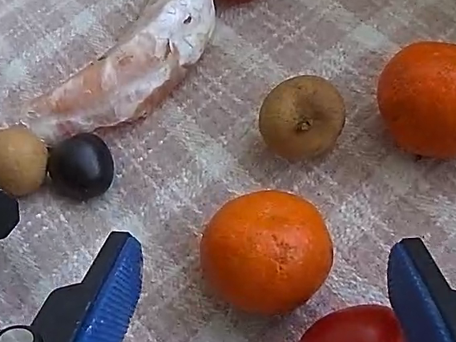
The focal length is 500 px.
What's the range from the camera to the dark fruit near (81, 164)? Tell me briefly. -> The depth of the dark fruit near (81, 164) is 16.4 cm.
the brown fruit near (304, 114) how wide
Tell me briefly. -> The brown fruit near (304, 114) has a width of 2.7 cm.
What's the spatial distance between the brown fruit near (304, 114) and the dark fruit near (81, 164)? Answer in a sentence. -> The actual distance between the brown fruit near (304, 114) and the dark fruit near (81, 164) is close to 7.9 cm.
